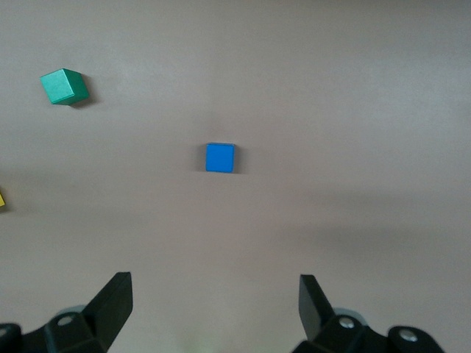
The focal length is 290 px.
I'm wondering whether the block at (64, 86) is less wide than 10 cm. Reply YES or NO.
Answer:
YES
